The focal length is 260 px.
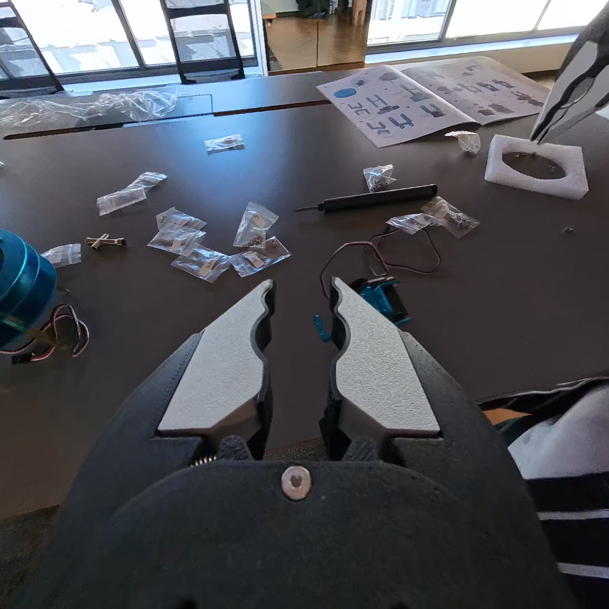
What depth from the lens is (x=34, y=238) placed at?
1.043 feet

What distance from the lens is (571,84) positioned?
0.326m

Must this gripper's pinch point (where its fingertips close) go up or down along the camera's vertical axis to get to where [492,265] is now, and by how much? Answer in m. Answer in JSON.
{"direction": "up", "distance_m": 0.029}

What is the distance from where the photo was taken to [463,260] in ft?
0.939

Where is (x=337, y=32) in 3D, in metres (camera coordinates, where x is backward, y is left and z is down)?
(-2.290, -0.297, -2.441)

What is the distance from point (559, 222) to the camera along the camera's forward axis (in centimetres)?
31.5

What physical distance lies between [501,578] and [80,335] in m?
0.312

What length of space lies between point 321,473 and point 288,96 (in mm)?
681

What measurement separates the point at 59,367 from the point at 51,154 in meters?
0.417

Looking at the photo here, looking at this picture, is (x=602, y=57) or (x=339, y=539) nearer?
(x=339, y=539)

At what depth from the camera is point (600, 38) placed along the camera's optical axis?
29.4 centimetres

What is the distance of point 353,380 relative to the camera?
0.075 m

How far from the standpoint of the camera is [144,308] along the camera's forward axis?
260 millimetres

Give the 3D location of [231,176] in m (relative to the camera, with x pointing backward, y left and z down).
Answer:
(-0.384, 0.110, -0.192)

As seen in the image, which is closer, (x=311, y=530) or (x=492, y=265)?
(x=311, y=530)

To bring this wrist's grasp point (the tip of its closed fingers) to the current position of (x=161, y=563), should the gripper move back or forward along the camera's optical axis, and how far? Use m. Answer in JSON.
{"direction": "back", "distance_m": 0.112}

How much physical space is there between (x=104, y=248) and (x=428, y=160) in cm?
46.8

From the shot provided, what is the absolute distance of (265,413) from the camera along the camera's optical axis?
7.5cm

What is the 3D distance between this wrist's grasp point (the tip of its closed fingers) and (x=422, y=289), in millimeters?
167

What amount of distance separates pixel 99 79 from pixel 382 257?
152.49 inches

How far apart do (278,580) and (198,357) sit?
2.36 inches

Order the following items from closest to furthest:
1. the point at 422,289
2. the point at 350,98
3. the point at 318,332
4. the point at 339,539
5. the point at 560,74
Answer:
the point at 339,539 < the point at 318,332 < the point at 422,289 < the point at 560,74 < the point at 350,98

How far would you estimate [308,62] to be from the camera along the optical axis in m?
2.395

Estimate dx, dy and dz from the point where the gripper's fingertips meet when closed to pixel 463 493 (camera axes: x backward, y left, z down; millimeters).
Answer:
(101, -33, 53)

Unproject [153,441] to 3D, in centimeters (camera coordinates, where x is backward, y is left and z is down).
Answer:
(-6.1, 3.6, 3.3)

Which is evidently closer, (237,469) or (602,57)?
(237,469)

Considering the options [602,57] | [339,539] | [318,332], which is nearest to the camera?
[339,539]
